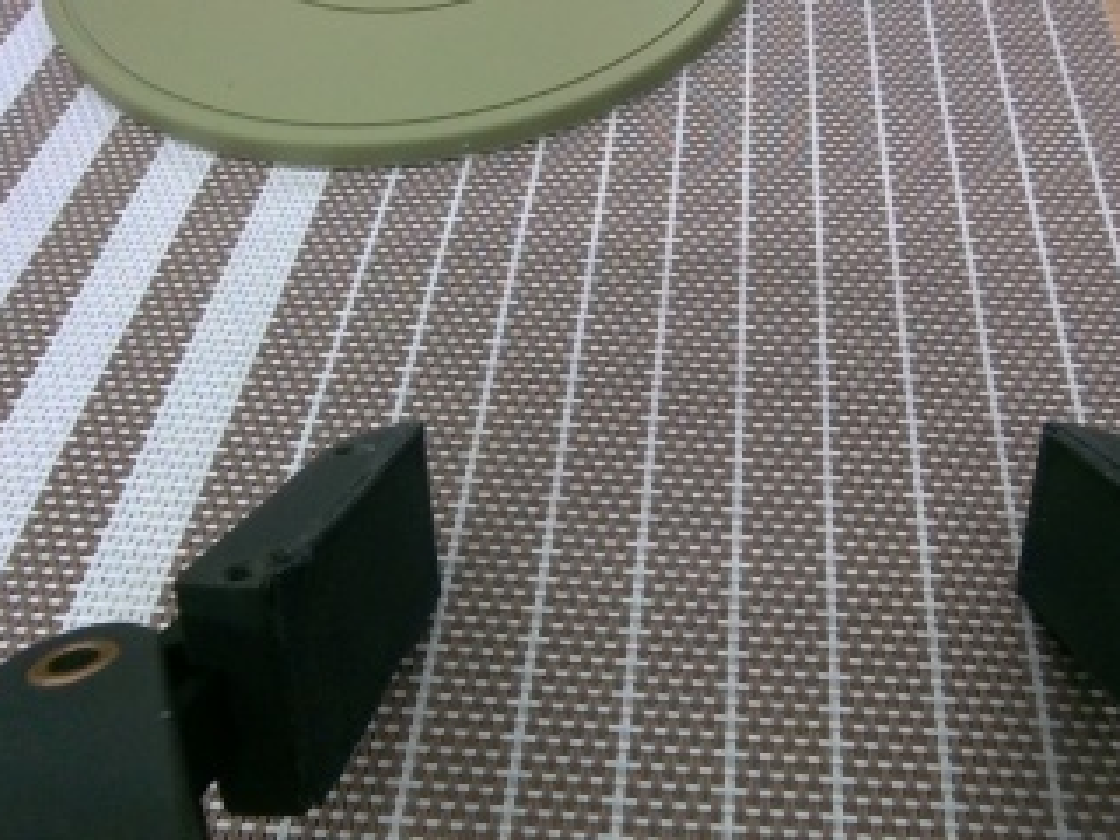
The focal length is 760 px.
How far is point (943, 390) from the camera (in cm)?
11.7
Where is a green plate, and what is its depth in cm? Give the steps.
Pixel: (341, 82)
Edge pixels: (92, 82), (656, 82)
Apparent span = 656 - 92 = 564 px
True span: about 10.9 cm
Distance from the camera = focal length * true span / apparent span = 760 * 10.9 / 564 = 14.7 cm
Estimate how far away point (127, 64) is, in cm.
14.8
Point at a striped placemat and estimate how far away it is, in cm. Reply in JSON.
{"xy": [733, 316], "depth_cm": 12.4}
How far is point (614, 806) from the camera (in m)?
0.089
